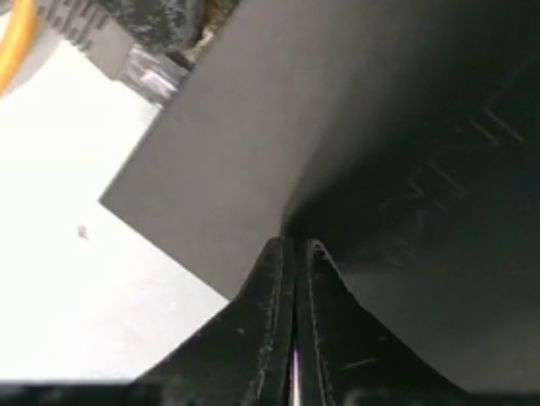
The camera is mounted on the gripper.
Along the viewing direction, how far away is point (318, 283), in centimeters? I'd say 12 cm.
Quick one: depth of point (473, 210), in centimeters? Approximately 14 cm.
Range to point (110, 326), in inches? Looks like 9 in.
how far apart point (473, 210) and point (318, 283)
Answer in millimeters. The distance is about 38 mm.
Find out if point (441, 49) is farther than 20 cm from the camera nope
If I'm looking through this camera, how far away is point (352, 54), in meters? 0.13 m from the camera.
